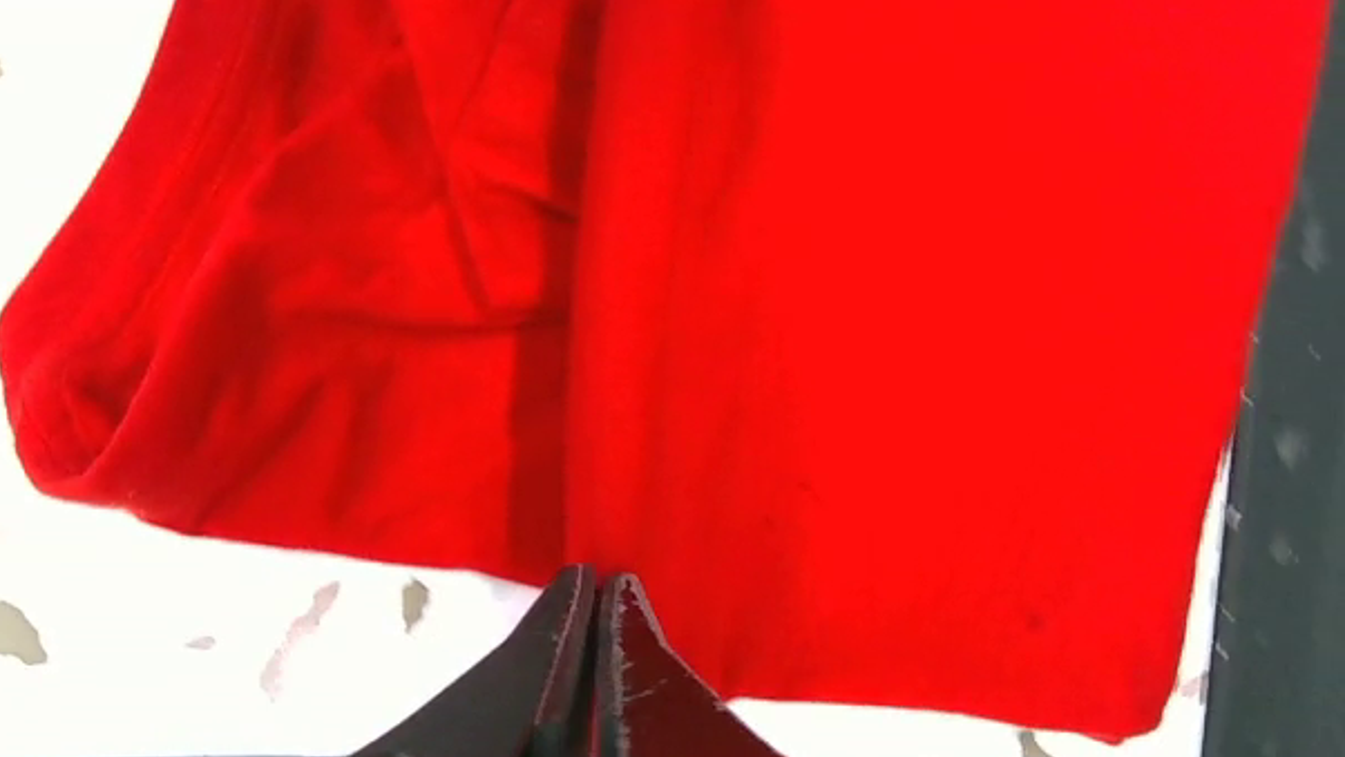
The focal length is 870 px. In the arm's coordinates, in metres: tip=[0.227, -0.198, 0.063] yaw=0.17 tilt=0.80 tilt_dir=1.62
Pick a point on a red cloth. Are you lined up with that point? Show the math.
Red cloth: at (789, 260)
Where the gripper would land if lowered vertically: (586, 559)
Offset right in the image ≈ 0.044 m
Offset up in the image ≈ 0.062 m
Image right, in the arm's axes = (cos(yaw), sin(yaw)) = (cos(0.17), sin(0.17)) = (0.986, 0.169)
Image up, in the arm's axes = (-sin(yaw), cos(yaw)) = (-0.169, 0.986)
Move = offset right × image right + offset up × image up = 0.044 × (0.986, 0.169) + 0.062 × (-0.169, 0.986) = (0.033, 0.069) m
Goal = tip + move = (0.227, -0.198) + (0.033, 0.069) = (0.260, -0.129) m
Length of the move = √(0.033² + 0.069²) = 0.076 m
Lined up (within 0.02 m)? 0.076 ≥ 0.02, so no
